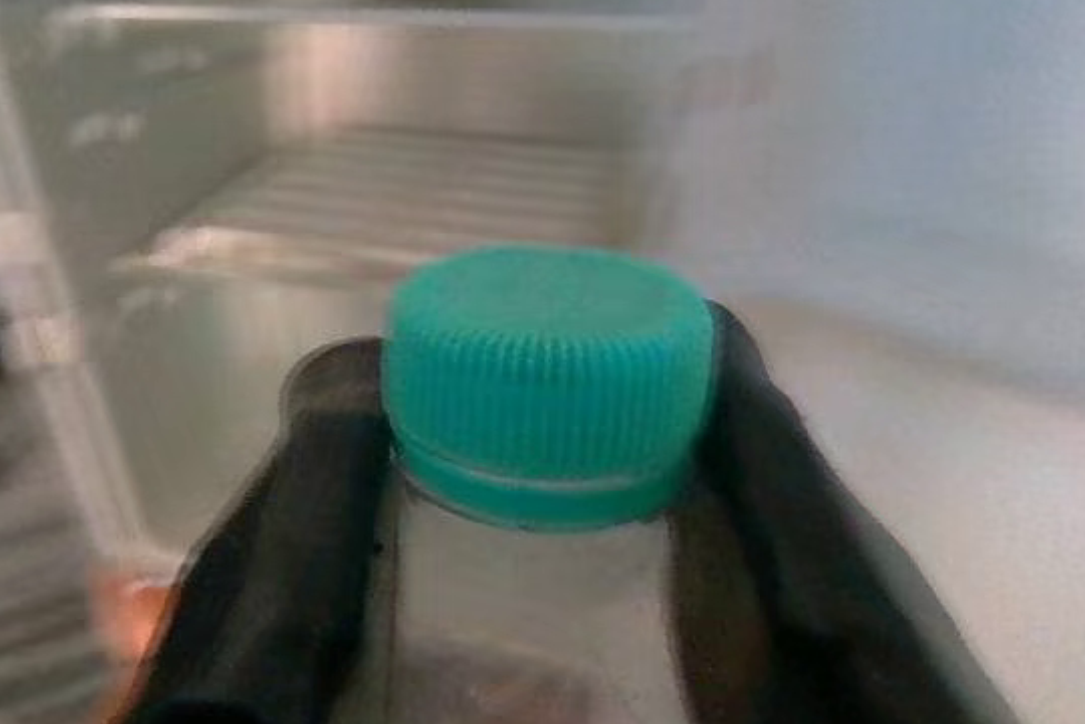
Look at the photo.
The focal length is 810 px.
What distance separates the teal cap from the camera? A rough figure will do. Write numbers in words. six centimetres
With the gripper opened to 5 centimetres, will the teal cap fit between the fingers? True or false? true
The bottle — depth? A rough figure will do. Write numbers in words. seven centimetres
